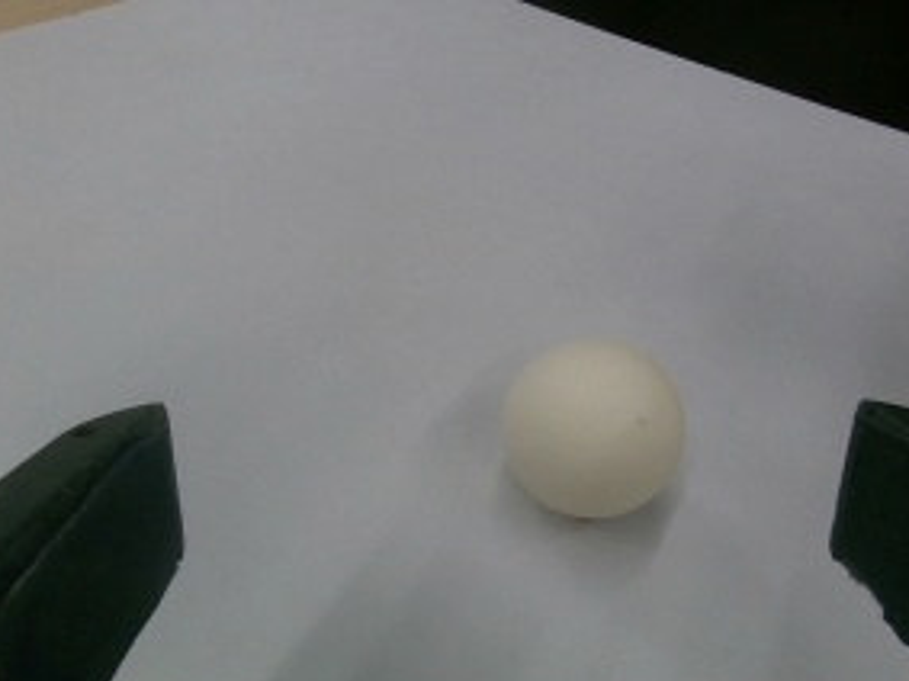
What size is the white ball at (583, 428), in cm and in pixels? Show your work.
Physical size ≈ 3.7 cm
Edge pixels: (505, 428), (682, 428)
Apparent size = 682 - 505 = 177 px
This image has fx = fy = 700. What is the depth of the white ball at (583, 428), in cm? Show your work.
Depth = focal length · physical size / apparent size = 700 · 3.7 / 177 = 14.6 cm
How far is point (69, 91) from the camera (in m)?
0.276
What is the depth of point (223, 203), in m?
0.237
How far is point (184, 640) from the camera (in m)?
0.138
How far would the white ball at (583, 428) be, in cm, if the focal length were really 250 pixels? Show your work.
Depth = focal length · physical size / apparent size = 250 · 3.7 / 177 = 5.2 cm
